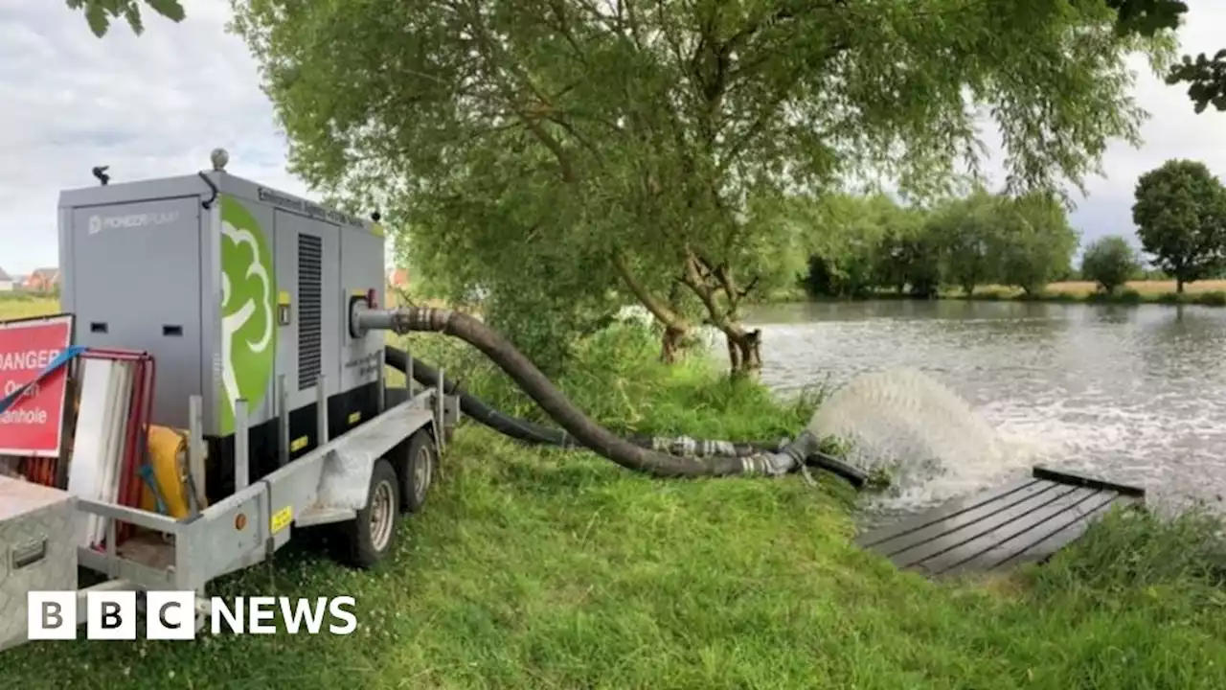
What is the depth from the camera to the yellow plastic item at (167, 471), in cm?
295.7
